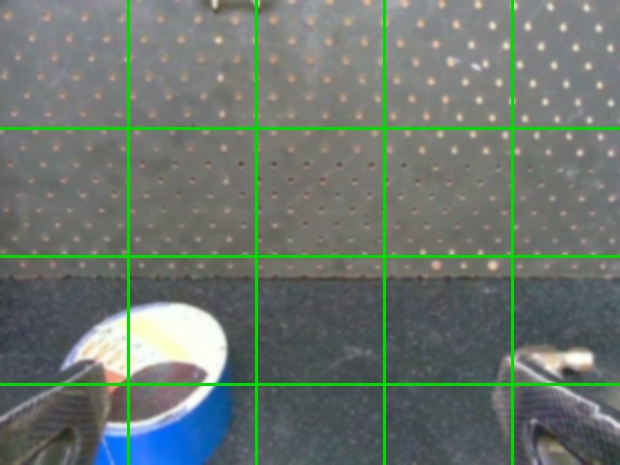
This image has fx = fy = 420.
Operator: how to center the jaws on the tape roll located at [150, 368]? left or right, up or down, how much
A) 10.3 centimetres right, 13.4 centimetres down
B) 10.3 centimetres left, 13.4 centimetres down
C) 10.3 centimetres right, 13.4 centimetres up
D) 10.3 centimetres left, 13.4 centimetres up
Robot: B)
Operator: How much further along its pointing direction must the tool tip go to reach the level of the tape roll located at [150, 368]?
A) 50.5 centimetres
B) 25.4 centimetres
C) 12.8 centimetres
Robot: C)
